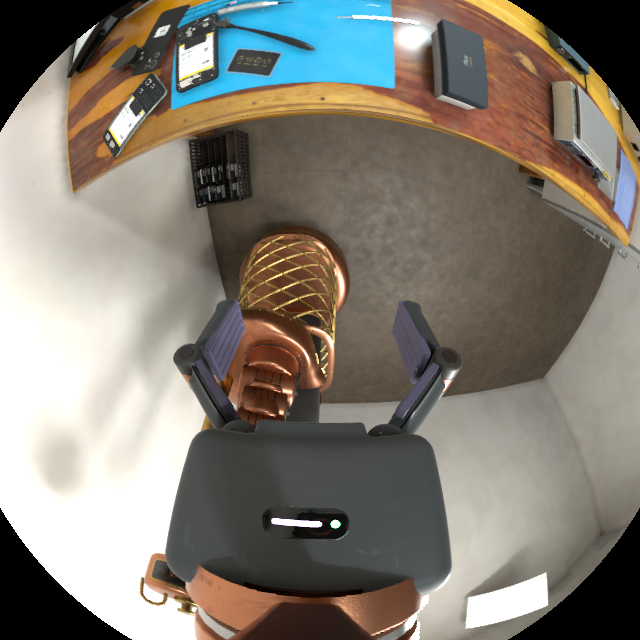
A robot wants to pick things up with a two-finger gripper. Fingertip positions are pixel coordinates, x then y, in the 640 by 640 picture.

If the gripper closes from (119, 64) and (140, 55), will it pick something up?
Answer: No

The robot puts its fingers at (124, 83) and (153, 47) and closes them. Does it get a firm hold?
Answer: No

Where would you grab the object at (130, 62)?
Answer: [[117, 76], [146, 41]]

